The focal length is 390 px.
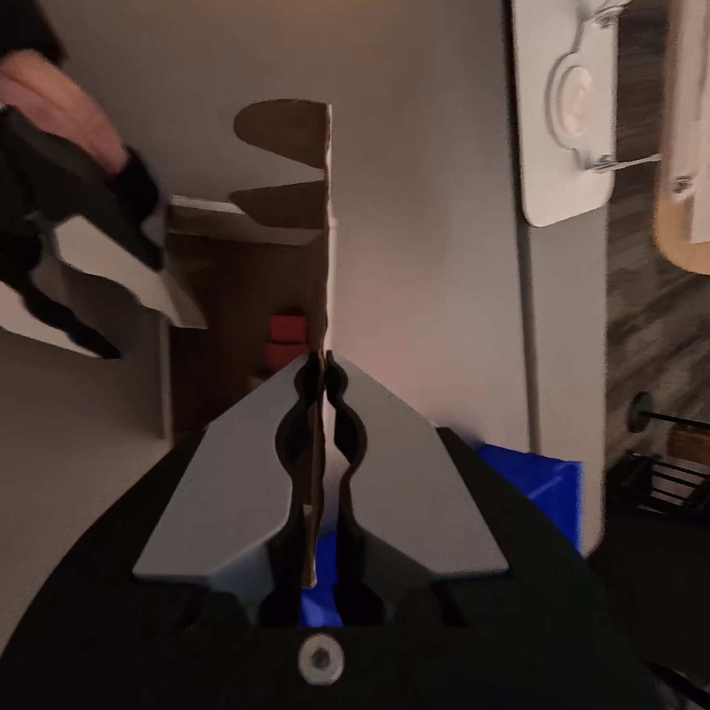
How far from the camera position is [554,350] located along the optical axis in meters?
0.522

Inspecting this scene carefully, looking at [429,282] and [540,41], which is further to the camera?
[540,41]

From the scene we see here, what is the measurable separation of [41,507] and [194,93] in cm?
28.4

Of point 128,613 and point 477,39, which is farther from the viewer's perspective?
point 477,39

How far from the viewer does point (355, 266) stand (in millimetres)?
341

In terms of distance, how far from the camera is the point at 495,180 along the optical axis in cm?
41.9

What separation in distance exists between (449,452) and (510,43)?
0.461 m

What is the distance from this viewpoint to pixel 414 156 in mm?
360

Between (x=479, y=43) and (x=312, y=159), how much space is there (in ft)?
1.093

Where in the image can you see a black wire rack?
(690, 492)

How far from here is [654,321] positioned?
228.8cm

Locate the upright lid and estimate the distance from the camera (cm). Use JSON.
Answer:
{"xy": [289, 136], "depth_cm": 14.0}

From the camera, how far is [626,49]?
5.820 feet

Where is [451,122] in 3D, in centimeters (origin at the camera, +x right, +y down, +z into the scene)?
(8.3, -20.5, 37.8)

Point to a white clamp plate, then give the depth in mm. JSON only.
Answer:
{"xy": [565, 91], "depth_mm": 440}

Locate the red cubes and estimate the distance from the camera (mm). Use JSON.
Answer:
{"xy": [287, 337], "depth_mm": 288}

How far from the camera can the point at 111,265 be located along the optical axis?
0.166 meters

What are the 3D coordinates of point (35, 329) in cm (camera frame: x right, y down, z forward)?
(-16.3, -1.2, 18.6)

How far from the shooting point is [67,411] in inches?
9.13

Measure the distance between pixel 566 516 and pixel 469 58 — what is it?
0.453 m

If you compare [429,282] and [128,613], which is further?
[429,282]
